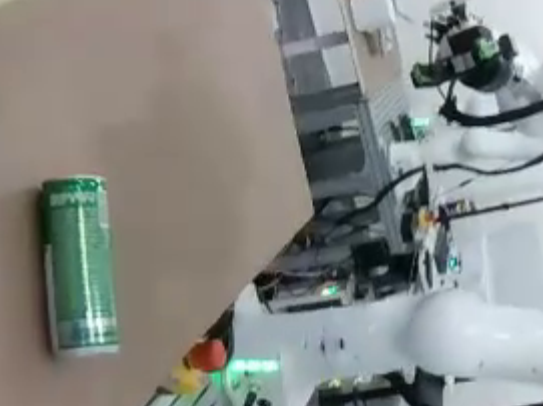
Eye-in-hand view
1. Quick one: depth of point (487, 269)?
It's 295.9 cm away.
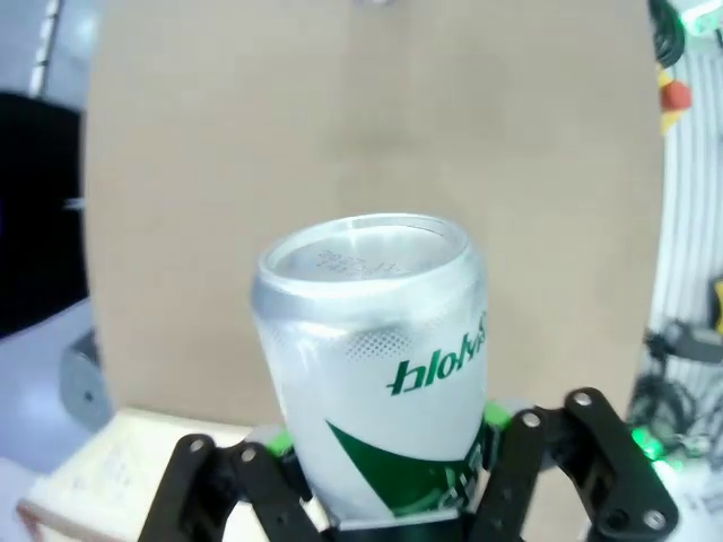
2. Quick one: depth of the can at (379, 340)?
It's 8.3 cm away.
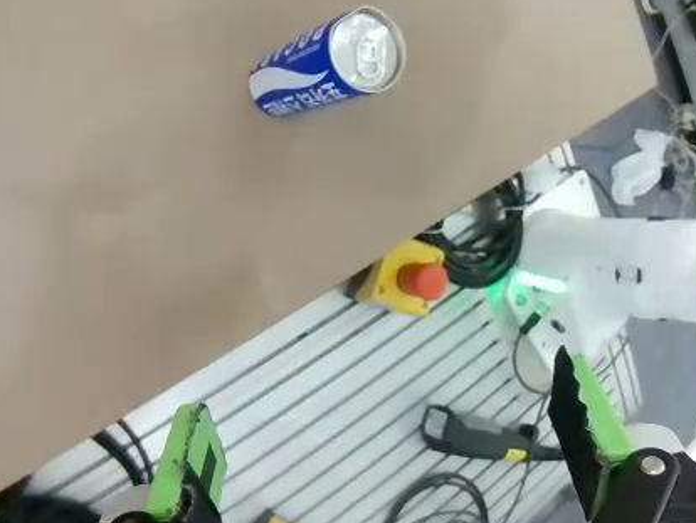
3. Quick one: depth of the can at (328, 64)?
It's 33.7 cm away.
